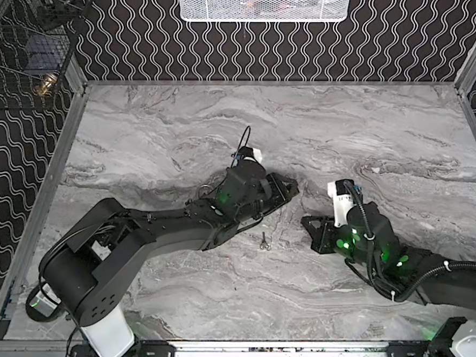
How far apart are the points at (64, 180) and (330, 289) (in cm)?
69.6
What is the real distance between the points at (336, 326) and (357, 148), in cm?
45.7
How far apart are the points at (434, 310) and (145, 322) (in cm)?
59.1
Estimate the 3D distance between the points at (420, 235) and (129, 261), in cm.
71.4
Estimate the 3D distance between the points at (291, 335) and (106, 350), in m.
0.362
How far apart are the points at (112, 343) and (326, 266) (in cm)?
46.7
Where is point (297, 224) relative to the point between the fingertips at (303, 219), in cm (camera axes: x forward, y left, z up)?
7.8, 0.4, -3.0
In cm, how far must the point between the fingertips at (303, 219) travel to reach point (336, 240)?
11.8
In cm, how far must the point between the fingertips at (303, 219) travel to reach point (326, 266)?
12.2
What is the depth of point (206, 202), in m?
0.727
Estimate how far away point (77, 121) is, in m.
1.152
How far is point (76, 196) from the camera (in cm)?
99.1
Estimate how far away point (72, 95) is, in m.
1.258
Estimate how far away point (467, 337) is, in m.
0.624
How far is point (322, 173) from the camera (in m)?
1.036
